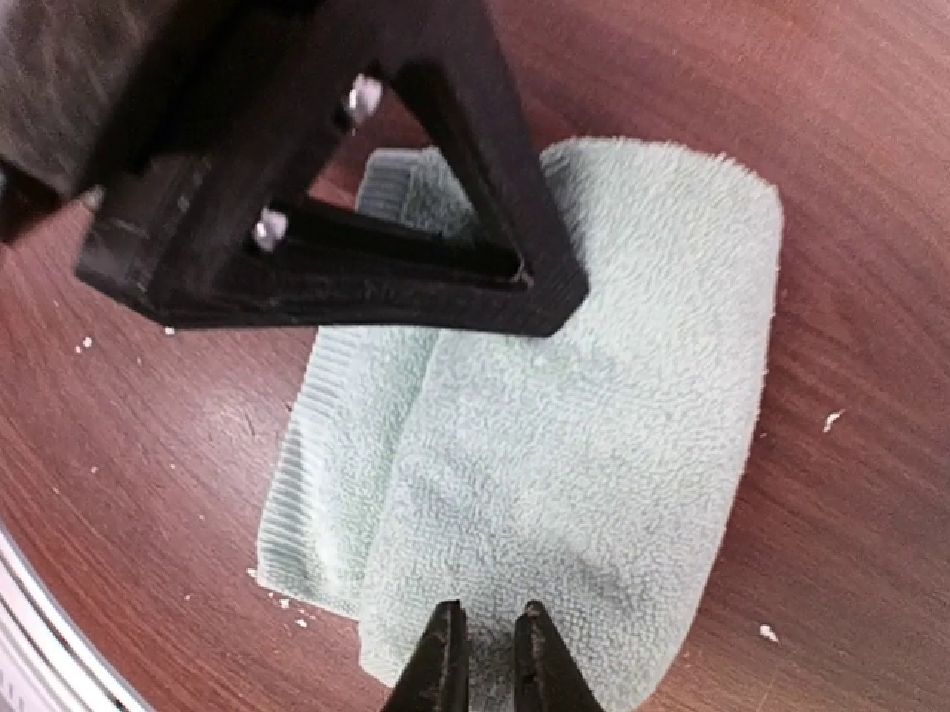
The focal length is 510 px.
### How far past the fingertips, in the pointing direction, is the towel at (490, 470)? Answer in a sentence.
Depth-wise, along the approach, the towel at (490, 470) lies in front of the fingers by 2.4 cm.

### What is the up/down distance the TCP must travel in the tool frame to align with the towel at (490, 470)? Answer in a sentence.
In the wrist camera image, the vertical offset of the towel at (490, 470) from the gripper's pointing line is 2.2 cm up.

